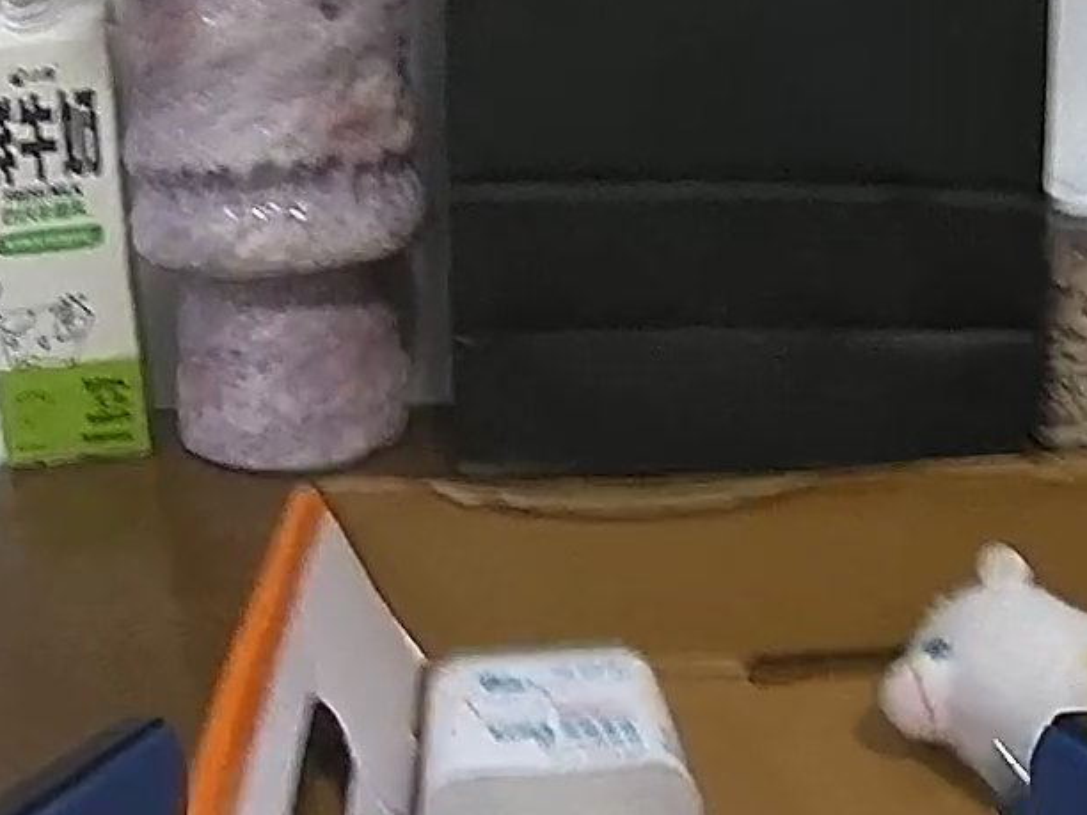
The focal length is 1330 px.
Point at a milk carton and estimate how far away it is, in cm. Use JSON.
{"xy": [50, 224], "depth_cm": 55.8}
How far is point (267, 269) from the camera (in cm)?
53.8
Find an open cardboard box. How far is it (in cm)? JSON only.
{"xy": [801, 561], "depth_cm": 41.0}
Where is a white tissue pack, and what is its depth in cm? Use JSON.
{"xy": [553, 730], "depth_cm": 31.9}
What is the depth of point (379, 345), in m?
0.59
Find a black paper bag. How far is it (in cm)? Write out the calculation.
Pixel: (748, 100)
Edge pixels: (439, 92), (1050, 92)
Span in the image = 1050 - 439 = 611 px
True span: about 25.4 cm
Distance from the camera = focal length * true span / span in the image = 1330 * 25.4 / 611 = 55.3 cm
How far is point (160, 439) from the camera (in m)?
0.62
